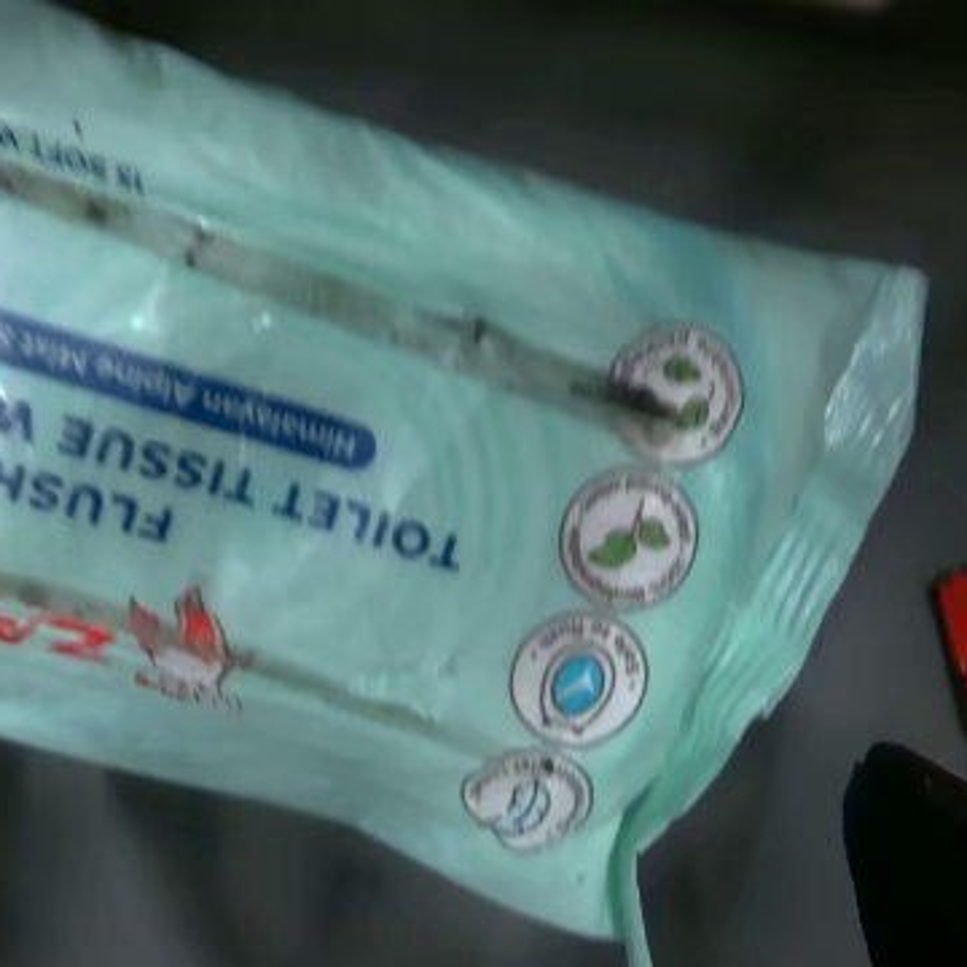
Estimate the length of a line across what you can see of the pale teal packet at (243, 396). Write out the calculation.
True span: about 7.1 cm
Edges: (131, 766), (329, 116)
Span in pixels = sqrt((329 - 131)^2 + (766 - 116)^2) = 679 px
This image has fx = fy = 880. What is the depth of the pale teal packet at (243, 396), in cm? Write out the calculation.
Distance = focal length * true span / span in pixels = 880 * 7.1 / 679 = 9.2 cm
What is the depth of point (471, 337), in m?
0.084
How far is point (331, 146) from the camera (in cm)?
8.0
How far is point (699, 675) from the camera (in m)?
0.094
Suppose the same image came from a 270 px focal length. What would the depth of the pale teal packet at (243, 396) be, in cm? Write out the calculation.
Distance = focal length * true span / span in pixels = 270 * 7.1 / 679 = 2.8 cm
